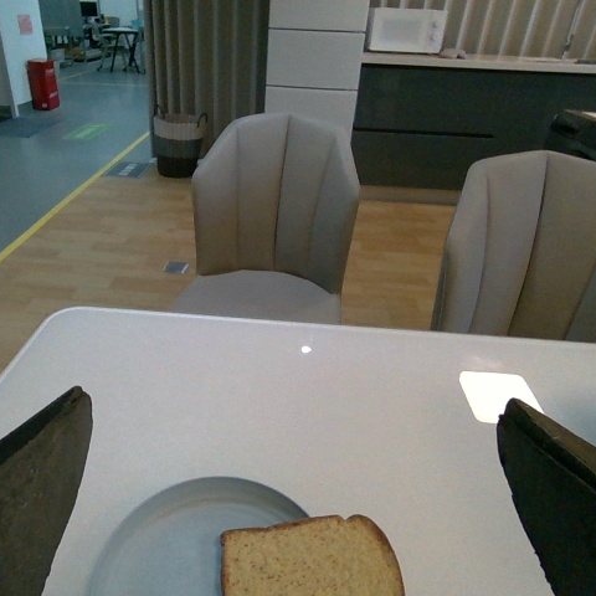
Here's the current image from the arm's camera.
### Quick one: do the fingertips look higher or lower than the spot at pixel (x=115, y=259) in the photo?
lower

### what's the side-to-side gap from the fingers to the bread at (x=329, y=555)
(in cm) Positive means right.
5.8

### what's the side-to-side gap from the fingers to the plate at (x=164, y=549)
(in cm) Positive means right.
-8.3

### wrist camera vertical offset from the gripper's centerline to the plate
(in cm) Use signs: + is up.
-34.1

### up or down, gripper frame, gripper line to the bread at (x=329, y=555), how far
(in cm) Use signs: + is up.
-30.8

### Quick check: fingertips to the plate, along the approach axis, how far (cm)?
19.6

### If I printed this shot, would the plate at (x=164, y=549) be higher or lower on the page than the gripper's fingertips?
lower

